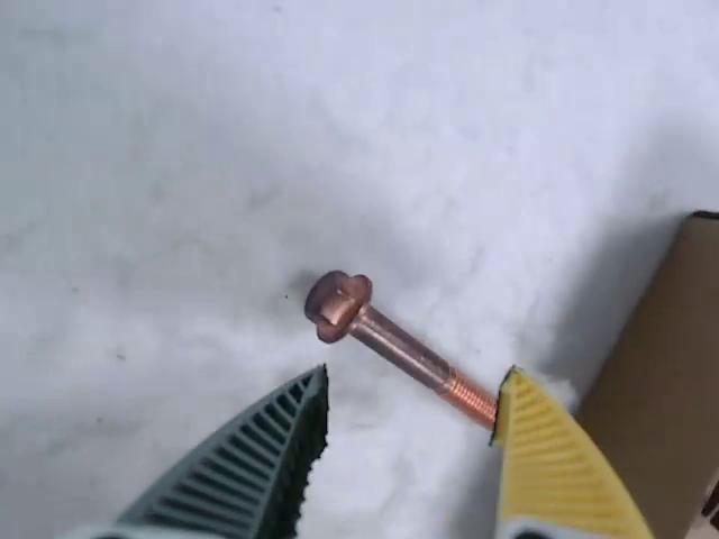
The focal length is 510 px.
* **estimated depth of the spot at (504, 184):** 15 centimeters
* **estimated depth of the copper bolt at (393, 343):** 14 centimeters
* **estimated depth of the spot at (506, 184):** 15 centimeters
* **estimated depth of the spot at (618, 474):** 15 centimeters
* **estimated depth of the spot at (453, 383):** 15 centimeters
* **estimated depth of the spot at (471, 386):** 16 centimeters
